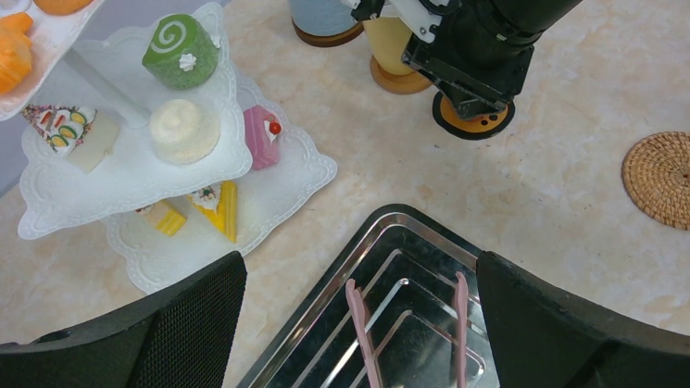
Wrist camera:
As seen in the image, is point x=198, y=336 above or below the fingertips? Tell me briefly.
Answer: In the image, point x=198, y=336 is below the fingertips.
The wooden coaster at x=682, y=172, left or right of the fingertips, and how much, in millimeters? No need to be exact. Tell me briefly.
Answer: That's 319 mm to the right.
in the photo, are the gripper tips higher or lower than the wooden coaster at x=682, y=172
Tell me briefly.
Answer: The gripper tips are lower in the photo.
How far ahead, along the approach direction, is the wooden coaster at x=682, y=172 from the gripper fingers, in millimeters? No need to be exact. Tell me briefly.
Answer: 201 mm forward.
